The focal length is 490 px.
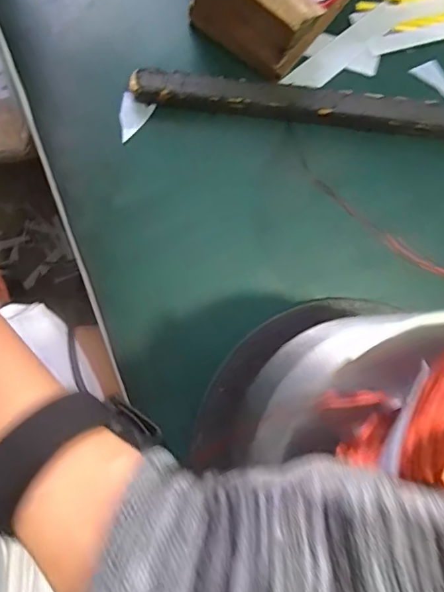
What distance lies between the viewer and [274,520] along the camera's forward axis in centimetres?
14.0

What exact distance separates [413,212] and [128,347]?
0.682ft

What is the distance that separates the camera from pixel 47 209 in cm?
100.7

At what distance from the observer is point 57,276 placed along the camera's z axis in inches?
40.13

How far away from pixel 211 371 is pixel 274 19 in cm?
22.1

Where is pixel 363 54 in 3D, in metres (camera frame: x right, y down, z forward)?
(0.101, -0.180, 0.354)

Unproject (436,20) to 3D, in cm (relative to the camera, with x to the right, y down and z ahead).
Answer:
(15.7, -20.9, 36.4)

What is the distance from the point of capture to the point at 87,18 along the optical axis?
1.098 feet

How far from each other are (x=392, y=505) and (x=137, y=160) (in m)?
0.262

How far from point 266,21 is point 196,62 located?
0.070 metres

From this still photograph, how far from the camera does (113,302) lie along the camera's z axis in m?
0.326

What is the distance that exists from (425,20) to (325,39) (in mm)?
75

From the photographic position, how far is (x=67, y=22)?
1.087 feet

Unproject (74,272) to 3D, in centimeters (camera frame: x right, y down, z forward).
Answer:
(-32.0, -5.8, 102.1)

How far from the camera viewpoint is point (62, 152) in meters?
0.321

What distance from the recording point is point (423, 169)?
0.350m

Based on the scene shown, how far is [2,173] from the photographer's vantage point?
0.969 metres
